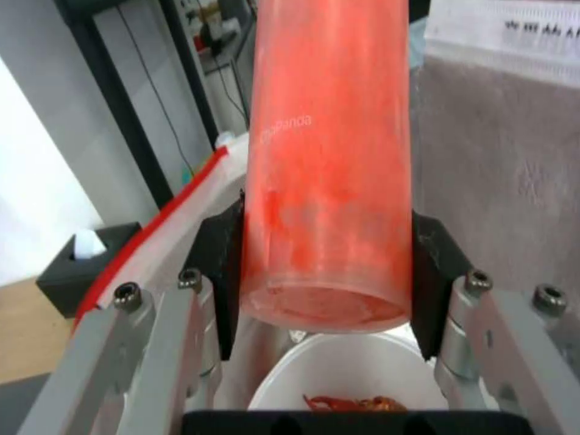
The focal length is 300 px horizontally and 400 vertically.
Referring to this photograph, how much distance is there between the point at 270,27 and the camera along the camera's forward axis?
4.44 inches

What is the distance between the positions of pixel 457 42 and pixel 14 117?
792mm

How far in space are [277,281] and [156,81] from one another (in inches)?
46.62

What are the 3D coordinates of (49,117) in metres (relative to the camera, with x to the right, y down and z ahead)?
(-0.537, -0.167, 0.656)

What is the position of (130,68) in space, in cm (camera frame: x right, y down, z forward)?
(-52.2, -36.6, 96.4)

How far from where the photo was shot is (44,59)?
0.66 m

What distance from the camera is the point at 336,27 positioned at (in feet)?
0.32

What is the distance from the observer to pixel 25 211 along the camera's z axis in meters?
0.71

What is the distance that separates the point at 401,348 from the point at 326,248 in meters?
0.28

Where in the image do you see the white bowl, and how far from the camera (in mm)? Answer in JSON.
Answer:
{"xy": [344, 376], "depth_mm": 360}

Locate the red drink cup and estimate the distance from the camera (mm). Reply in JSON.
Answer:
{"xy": [329, 181], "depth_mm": 90}

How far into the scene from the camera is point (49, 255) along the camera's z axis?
76.8 centimetres

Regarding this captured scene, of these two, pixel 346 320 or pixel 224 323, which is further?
pixel 346 320

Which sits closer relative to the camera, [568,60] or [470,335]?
[470,335]

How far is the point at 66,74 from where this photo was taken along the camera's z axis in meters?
0.71

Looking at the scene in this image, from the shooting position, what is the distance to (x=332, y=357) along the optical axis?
35.8 centimetres

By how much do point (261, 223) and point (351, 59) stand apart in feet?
0.16

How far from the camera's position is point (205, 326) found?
8.1 cm

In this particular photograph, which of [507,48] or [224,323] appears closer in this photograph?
[224,323]
